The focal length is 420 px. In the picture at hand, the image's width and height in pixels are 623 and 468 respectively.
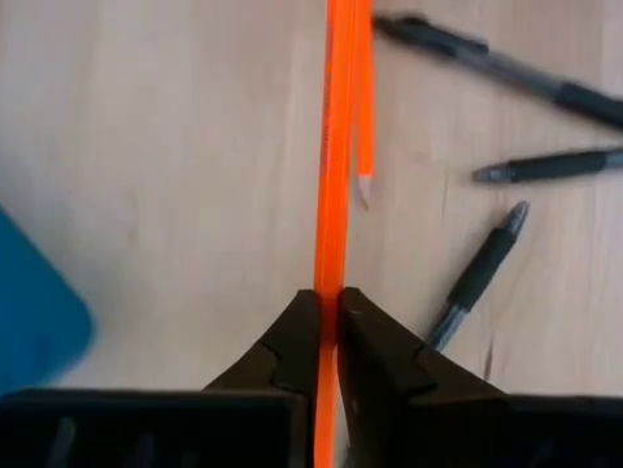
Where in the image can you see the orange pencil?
(330, 155)

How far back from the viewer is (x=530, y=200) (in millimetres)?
192

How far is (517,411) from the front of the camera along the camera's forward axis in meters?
0.035

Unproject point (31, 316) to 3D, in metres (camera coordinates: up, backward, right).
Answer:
(-0.035, -0.171, -0.120)

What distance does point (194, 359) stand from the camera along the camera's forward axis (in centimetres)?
18.0

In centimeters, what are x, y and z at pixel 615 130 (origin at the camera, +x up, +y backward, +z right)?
(4.6, -19.6, 13.6)

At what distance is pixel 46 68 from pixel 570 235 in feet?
0.824

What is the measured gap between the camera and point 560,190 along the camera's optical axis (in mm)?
193

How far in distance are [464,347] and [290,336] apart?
13.3cm

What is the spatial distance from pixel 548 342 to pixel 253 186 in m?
0.146

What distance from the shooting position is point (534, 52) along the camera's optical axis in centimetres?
19.8

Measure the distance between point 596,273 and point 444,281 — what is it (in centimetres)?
6.7

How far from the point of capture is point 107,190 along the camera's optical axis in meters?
0.185

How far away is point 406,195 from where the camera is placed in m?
0.190

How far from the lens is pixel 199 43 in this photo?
0.193 meters
